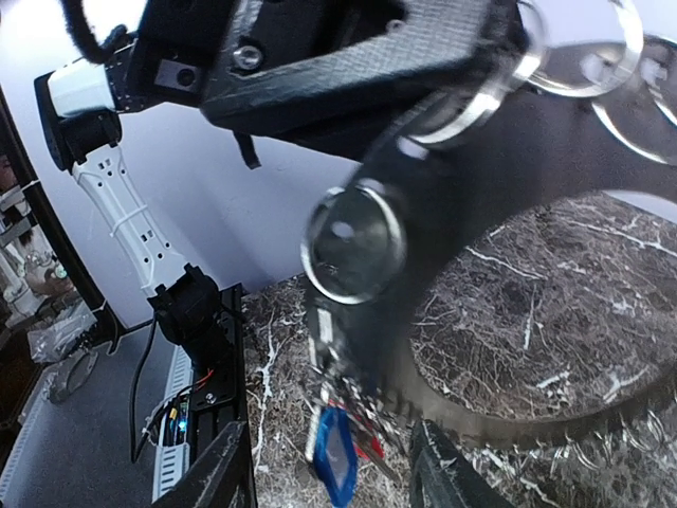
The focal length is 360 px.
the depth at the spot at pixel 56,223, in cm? 55.3 centimeters
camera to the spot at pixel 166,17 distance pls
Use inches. 3.4 inches
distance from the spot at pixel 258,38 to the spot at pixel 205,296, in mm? 399 millimeters
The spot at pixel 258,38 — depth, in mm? 82 millimeters
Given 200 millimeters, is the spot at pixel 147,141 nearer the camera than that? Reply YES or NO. NO
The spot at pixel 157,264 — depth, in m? 0.406 meters
